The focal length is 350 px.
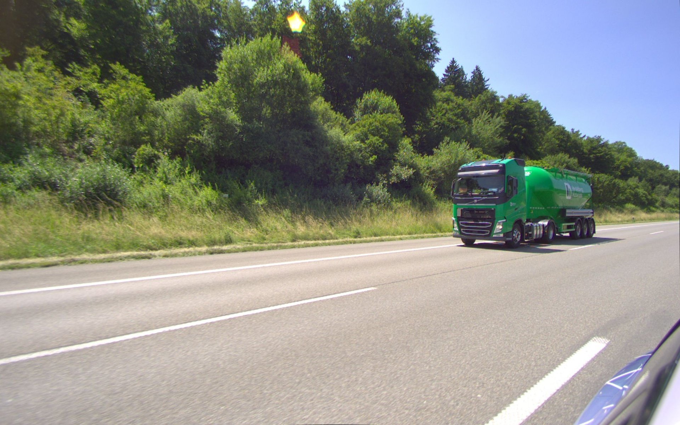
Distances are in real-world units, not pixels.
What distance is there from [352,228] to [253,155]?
7.53 metres

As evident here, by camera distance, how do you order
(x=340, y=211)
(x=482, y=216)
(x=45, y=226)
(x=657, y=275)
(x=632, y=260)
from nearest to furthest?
(x=657, y=275) → (x=632, y=260) → (x=45, y=226) → (x=482, y=216) → (x=340, y=211)

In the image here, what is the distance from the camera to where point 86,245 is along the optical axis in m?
12.0

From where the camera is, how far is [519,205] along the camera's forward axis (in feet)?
48.1

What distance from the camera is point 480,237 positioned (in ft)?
49.1

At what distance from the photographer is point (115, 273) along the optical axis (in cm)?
828

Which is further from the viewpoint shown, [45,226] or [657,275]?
[45,226]

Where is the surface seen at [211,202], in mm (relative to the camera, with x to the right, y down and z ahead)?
(-6218, -317, 17596)

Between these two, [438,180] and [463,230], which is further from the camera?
[438,180]

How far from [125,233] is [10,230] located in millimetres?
3271

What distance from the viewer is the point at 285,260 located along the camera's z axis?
1054 cm

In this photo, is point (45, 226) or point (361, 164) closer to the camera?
point (45, 226)

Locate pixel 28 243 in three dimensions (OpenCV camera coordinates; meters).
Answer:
(-9.68, 1.05, 11.07)

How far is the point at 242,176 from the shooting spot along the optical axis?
70.9 ft

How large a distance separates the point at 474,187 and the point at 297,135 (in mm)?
11306

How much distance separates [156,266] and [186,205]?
7.83 meters

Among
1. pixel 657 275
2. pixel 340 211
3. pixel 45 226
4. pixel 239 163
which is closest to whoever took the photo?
pixel 657 275

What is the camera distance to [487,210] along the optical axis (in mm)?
14723

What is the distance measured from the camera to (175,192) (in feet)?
54.7

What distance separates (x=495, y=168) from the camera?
14.5 m

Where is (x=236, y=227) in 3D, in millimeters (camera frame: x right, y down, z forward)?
(-4674, 880, 16567)

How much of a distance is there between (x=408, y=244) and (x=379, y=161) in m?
14.9

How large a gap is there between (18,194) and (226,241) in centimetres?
767
